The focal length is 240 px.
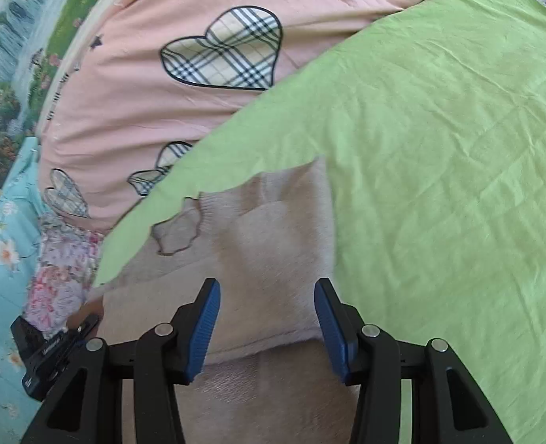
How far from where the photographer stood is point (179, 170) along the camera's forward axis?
44.4cm

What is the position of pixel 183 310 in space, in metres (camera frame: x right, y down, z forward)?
(-0.036, 0.036, 0.089)

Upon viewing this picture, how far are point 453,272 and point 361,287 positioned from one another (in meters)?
0.07

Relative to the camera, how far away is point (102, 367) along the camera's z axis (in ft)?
0.17

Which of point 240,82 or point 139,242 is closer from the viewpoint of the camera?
point 240,82

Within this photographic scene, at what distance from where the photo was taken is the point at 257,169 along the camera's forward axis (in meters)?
0.32

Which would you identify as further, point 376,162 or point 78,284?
point 78,284

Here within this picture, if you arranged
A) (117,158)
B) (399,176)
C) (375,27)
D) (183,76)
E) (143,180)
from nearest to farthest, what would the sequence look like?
(399,176)
(375,27)
(183,76)
(117,158)
(143,180)

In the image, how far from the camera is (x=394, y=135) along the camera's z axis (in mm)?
199

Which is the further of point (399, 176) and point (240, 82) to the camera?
point (240, 82)

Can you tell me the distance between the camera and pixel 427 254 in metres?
0.14

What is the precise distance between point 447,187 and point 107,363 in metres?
0.21

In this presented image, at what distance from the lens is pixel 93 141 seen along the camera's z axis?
0.40 meters

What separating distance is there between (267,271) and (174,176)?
13.36 inches

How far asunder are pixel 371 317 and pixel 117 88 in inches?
19.80

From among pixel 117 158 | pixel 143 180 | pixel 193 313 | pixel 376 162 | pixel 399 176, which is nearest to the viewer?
pixel 193 313

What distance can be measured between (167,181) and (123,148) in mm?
122

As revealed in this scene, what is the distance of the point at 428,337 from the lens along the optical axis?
0.11 m

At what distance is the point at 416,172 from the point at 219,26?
0.35m

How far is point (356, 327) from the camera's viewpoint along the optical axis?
81 mm

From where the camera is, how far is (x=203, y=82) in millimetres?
351

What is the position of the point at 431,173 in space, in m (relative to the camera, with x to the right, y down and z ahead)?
(0.123, -0.037, 0.158)

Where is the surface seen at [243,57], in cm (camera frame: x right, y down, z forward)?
(-4.6, -27.1, 33.3)
